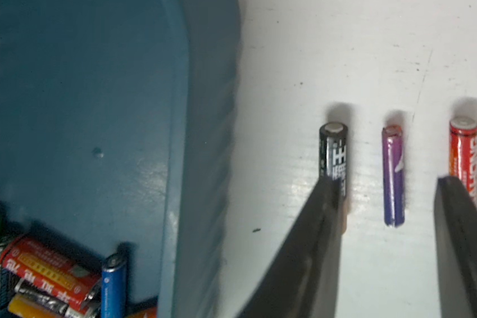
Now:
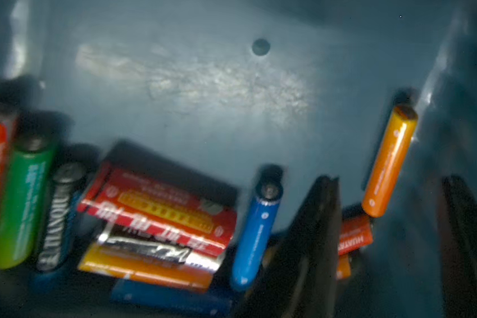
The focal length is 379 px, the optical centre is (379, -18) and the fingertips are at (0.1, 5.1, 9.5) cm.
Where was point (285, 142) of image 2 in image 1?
[125, 223]
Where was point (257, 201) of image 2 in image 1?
[104, 269]
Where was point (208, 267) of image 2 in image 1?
out of view
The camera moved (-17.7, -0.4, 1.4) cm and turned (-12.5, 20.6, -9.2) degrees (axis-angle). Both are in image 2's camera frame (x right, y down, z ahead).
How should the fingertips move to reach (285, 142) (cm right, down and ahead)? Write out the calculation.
Match in image 1: (125, 223)
Lens distortion: small
Corrected for the turn = (125, 223) rotated by (12.5, -20.6, 9.2) degrees = (-139, 125)
Disparity in x = -139 - 285 = -424 px
Pixels from centre = -139 - 379 = -518 px
Depth = (focal length * move right - pixels from centre * move ahead) / disparity = (379 * (-17.7) - (-518) * 1.4) / (-424) = (-6708.3 - (-725.2)) / (-424) = -5983.1 / (-424) = 14.1 cm
Right of the camera ≈ -3.5 cm
Down from the camera ≈ 5.6 cm
From the fingertips = (right, down, depth) - fingertips = (-3.5, 5.6, 14.1) - (0.1, 5.1, 9.5) = (-3.6, 0.5, 4.6) cm
Between the fingers? no
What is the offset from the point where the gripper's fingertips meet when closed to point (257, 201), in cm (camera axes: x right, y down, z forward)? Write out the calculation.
Match in image 1: (104, 269)
Lens distortion: small
Corrected for the turn = (104, 269) rotated by (12.5, -20.6, 9.2) degrees = (-174, 178)
Disparity in x = -174 - 257 = -431 px
Pixels from centre = -174 - 379 = -553 px
Depth = (focal length * move right - pixels from centre * move ahead) / disparity = (379 * (-17.7) - (-553) * 1.4) / (-431) = (-6708.3 - (-774.2)) / (-431) = -5934.1 / (-431) = 13.8 cm
Right of the camera ≈ -4.5 cm
Down from the camera ≈ 7.5 cm
From the fingertips = (right, down, depth) - fingertips = (-4.5, 7.5, 13.8) - (0.1, 5.1, 9.5) = (-4.6, 2.4, 4.3) cm
Between the fingers? no
